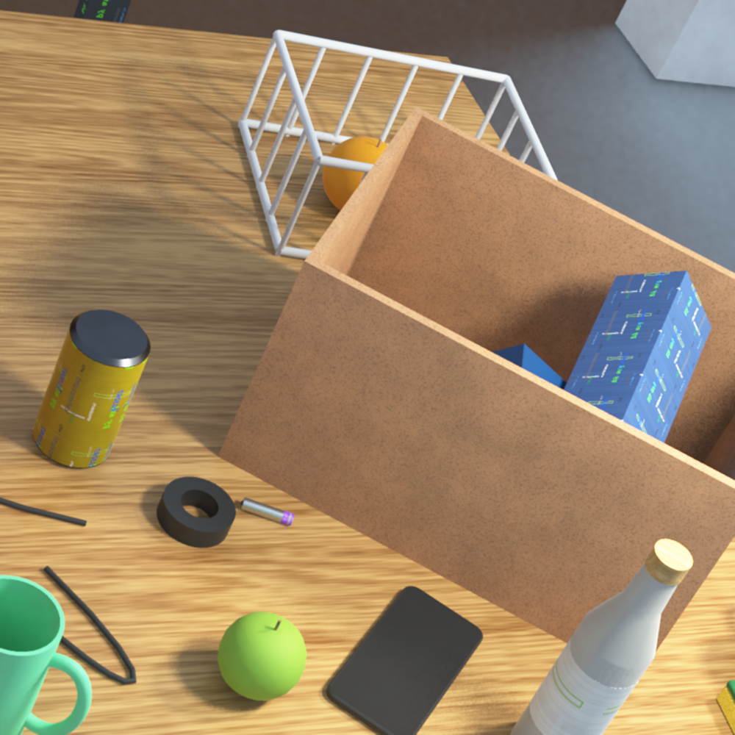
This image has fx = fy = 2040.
the box at [642, 350] distance from viewpoint - 1.69 m
straight-line distance the phone at [405, 664] to the spot at pixel [295, 403] - 0.23 m
the mug at [27, 671] or the battery at [267, 511] in front - the mug
3D dist the battery at [267, 511] to the mug at [27, 671] - 0.37 m
camera-nearest of the spot at pixel [555, 306] and the phone at [405, 664] - the phone at [405, 664]
